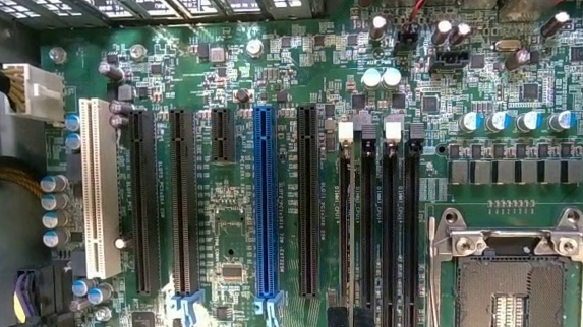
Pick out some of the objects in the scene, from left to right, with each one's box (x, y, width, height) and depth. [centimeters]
1. white plastic connector: [3, 64, 62, 60]; 18.0 cm
2. white plastic connector: [79, 99, 42, 180]; 18.3 cm
3. white plastic connector: [338, 122, 16, 22]; 17.4 cm
4. white plastic connector: [385, 121, 17, 21]; 17.1 cm

